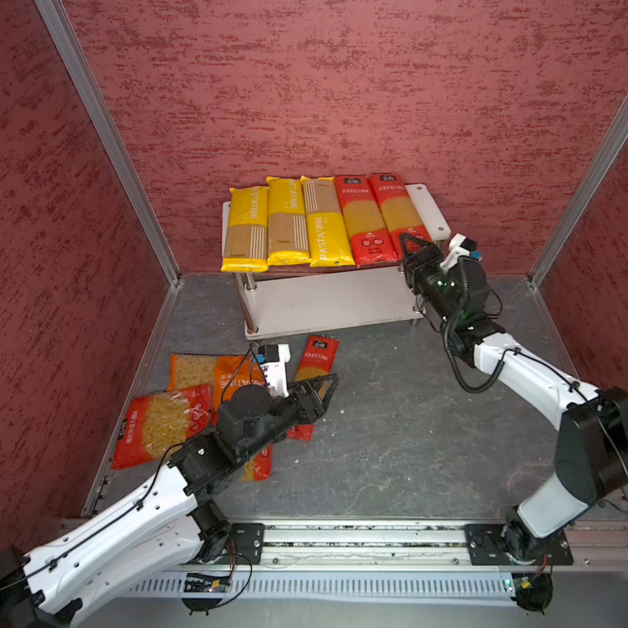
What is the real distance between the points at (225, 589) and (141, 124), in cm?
102.0
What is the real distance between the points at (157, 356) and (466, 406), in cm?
83.9
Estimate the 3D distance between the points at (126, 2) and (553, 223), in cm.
115.5
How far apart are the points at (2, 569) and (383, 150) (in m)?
0.98
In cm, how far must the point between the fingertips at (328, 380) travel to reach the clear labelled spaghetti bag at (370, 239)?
30.0
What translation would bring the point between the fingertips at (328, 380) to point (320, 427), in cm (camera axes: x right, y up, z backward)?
-2.5, -14.9, -20.1
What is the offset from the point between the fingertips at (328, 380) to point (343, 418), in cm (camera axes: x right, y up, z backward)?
2.9, -13.4, -21.7
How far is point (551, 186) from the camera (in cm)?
101.9
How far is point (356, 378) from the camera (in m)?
1.00
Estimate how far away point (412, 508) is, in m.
0.80
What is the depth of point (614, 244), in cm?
92.8
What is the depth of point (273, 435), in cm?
60.2
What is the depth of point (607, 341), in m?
0.95
